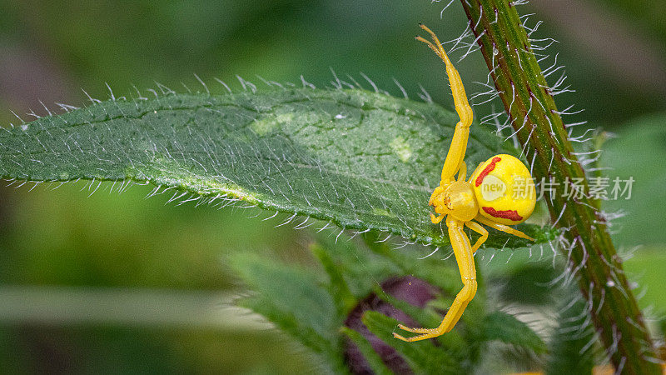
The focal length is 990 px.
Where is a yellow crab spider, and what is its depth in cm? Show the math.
Position in the image: (473, 199)
Opposite edges: (438, 39), (450, 329)
Apparent span = sqrt((450 - 438)^2 + (329 - 39)^2) = 290 px
True span ≈ 2.3 cm
Distance from the camera = focal length * true span / apparent span = 990 * 2.3 / 290 = 7.9 cm
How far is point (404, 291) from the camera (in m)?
0.08
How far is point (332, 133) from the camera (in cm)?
7.4
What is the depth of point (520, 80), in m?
0.07
